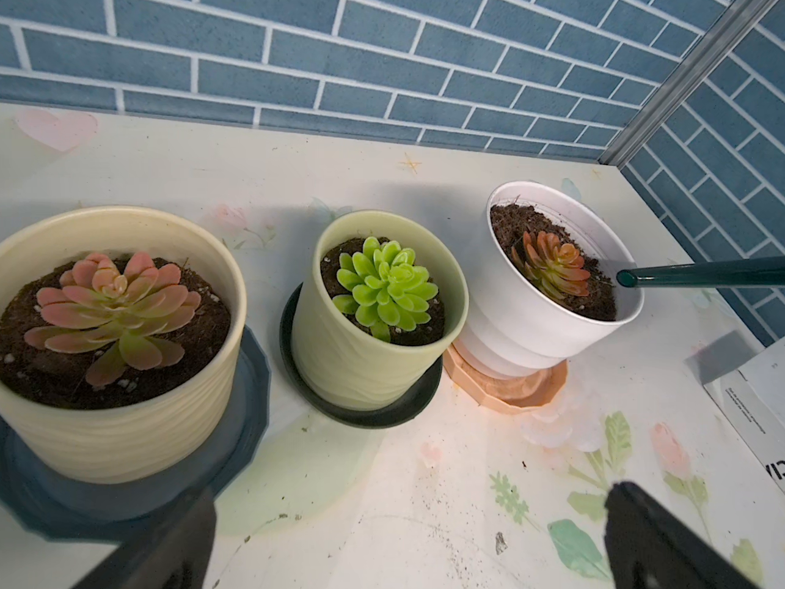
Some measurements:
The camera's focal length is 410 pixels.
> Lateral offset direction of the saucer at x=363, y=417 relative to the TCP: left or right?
For the saucer at x=363, y=417, it's left.
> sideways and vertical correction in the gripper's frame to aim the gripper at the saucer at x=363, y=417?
Move 0.032 metres to the left and 0.131 metres down.
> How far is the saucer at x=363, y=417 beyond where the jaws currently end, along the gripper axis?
I'd say 0.142 metres.
